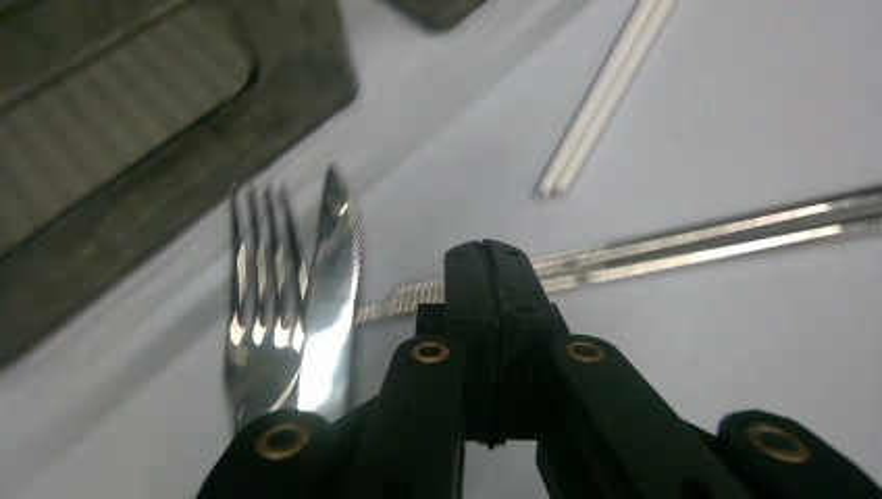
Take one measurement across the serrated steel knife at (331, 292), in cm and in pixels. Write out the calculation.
Actual size ≈ 1.4 cm
Opposite edges: (309, 289), (357, 296)
Apparent size = √((357 − 309)² + (296 − 289)²) = 49 px
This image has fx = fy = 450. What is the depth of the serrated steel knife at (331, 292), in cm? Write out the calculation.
Depth = focal length × actual size / apparent size = 450 × 1.4 / 49 = 12.9 cm
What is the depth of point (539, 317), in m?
0.07
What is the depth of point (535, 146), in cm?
15.4
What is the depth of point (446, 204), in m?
0.15
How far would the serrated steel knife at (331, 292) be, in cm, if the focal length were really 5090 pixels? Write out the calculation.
Depth = focal length × actual size / apparent size = 5090 × 1.4 / 49 = 145.4 cm
